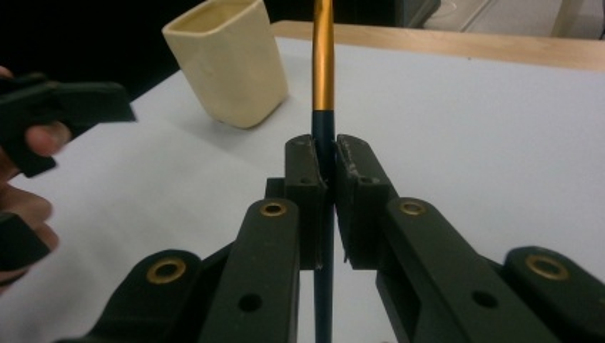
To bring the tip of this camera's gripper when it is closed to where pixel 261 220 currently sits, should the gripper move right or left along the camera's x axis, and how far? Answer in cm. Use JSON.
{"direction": "left", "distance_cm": 1.8}

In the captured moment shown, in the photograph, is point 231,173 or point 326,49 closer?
point 326,49

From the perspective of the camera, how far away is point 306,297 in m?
0.200

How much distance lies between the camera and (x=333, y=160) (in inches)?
3.91

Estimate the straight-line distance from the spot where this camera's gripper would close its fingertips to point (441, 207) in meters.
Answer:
0.145

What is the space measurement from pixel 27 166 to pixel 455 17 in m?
2.286

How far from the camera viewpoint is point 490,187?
224 mm

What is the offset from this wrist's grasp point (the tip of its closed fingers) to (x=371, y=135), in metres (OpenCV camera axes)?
(0.057, -0.041, 0.180)

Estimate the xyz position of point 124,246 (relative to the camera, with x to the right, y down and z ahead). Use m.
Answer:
(-0.154, 0.065, 0.268)

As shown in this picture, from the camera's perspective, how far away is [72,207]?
32.2 centimetres

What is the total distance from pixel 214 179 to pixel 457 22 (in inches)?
82.68

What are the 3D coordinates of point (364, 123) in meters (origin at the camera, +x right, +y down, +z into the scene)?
(0.062, -0.047, 0.306)

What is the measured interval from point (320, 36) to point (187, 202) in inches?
9.26

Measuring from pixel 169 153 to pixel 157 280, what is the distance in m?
0.322

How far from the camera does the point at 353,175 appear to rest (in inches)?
3.17

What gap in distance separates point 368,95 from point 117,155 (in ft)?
0.997

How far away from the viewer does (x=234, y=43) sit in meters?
0.277

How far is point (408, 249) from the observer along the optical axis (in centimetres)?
6.0

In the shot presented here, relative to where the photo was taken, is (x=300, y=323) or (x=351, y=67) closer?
(x=300, y=323)

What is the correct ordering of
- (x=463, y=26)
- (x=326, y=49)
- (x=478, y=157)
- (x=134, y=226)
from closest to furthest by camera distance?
(x=326, y=49)
(x=478, y=157)
(x=134, y=226)
(x=463, y=26)

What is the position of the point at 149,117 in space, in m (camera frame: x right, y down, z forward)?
(-0.207, -0.072, 0.419)

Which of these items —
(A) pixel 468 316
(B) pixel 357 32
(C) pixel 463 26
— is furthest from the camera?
(C) pixel 463 26

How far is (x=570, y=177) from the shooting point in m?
0.215

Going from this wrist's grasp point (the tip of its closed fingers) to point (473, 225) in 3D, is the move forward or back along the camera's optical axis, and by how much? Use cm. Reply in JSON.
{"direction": "forward", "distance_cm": 9.5}

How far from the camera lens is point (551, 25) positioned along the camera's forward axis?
5.303 ft

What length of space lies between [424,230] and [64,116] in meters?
0.207

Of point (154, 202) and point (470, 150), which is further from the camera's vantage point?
point (154, 202)
